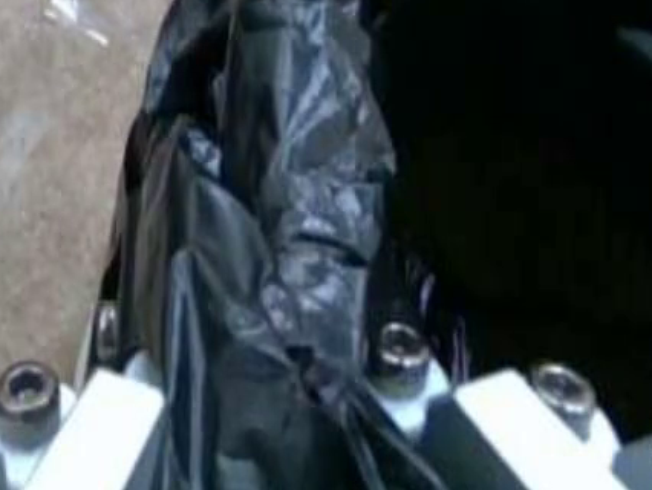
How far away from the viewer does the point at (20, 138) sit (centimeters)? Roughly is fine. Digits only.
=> 48
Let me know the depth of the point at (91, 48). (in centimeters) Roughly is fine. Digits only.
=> 54
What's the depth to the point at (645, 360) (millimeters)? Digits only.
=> 255
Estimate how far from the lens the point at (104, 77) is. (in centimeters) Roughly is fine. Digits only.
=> 54
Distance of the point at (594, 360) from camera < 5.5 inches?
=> nope
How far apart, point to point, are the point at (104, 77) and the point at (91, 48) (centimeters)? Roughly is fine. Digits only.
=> 2
